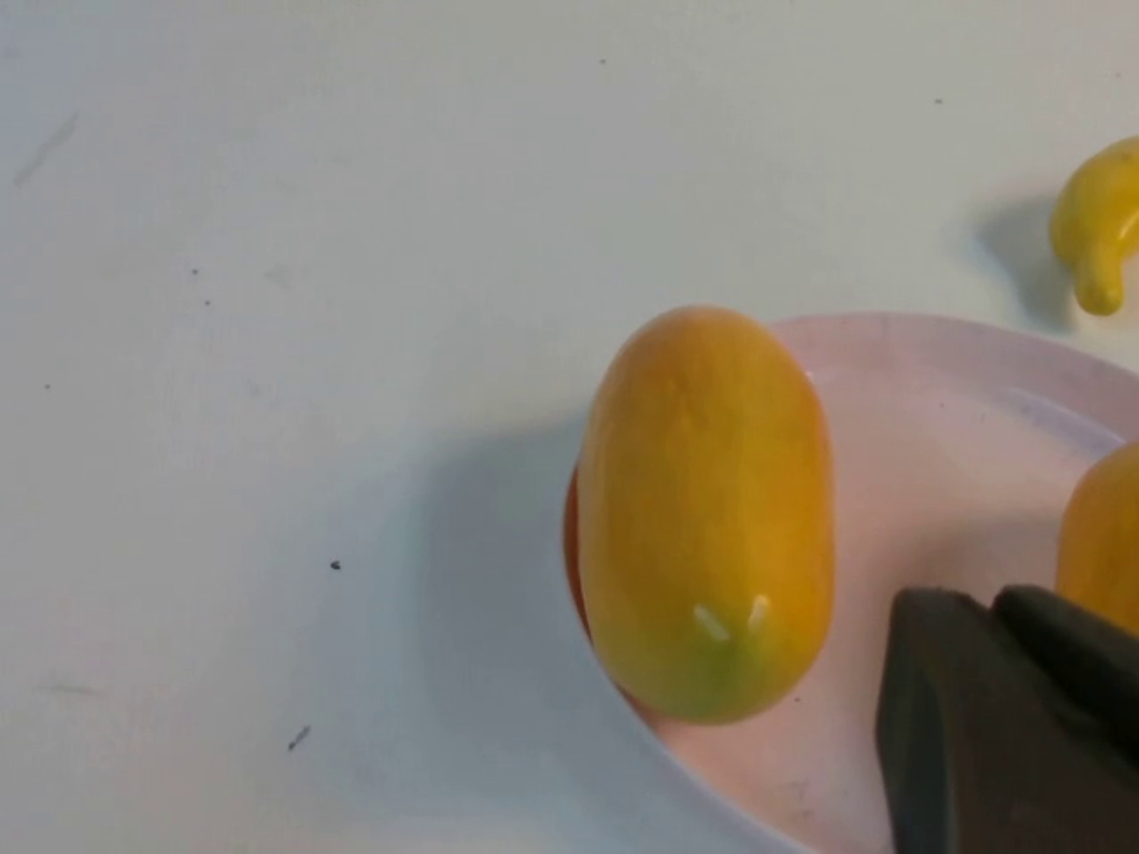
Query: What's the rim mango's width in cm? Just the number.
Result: 5.0
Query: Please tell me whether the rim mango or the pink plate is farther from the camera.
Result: pink plate
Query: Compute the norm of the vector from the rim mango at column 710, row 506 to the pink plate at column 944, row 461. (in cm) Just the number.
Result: 13.4
